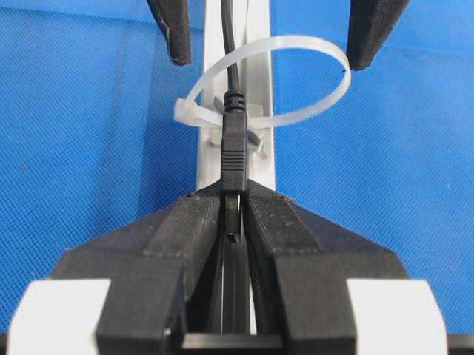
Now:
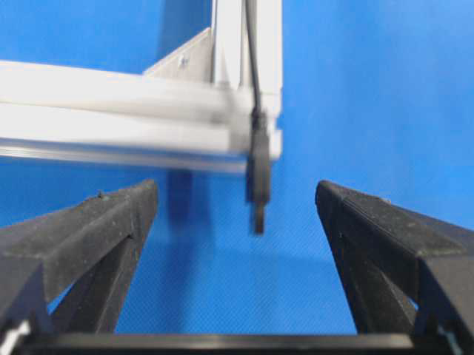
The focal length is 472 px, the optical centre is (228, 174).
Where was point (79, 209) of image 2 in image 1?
on the gripper
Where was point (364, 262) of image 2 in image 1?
on the gripper
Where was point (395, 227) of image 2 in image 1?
on the gripper
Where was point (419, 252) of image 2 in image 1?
on the gripper
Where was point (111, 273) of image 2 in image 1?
on the gripper
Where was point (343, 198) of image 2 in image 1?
on the gripper
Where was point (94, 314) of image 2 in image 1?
on the gripper
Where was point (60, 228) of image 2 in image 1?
on the gripper
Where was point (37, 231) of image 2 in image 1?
on the gripper
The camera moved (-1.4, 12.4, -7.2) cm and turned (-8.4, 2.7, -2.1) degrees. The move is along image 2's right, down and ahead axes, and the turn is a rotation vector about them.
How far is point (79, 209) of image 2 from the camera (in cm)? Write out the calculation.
In image 1: it moves with the camera, so can't triangulate
Estimated depth ≈ 11.1 cm
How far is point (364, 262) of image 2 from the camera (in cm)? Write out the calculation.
In image 1: it moves with the camera, so can't triangulate
Estimated depth ≈ 12.9 cm
